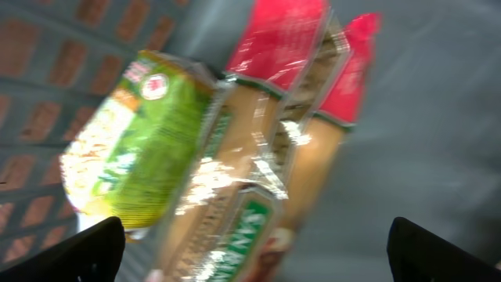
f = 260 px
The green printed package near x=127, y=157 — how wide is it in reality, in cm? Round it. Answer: ~6 centimeters
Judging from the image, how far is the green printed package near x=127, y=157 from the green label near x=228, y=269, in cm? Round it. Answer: ~8 centimeters
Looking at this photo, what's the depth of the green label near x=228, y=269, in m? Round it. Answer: ~0.14 meters
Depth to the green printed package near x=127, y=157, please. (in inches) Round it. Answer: ~6 inches
